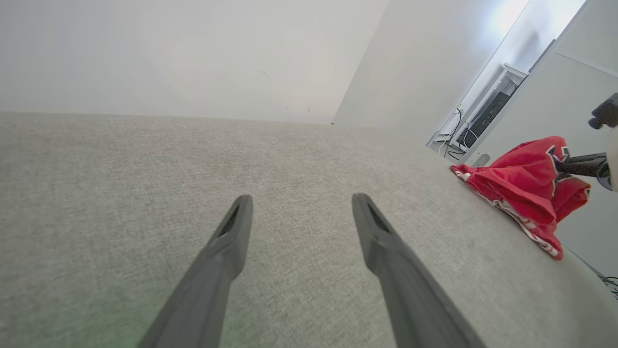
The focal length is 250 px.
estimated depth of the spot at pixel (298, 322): 12.3 cm
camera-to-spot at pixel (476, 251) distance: 22.9 cm
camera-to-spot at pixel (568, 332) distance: 19.4 cm
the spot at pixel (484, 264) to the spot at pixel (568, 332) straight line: 8.0 cm
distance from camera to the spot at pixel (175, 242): 13.5 cm
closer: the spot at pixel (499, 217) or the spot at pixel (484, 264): The spot at pixel (484, 264)
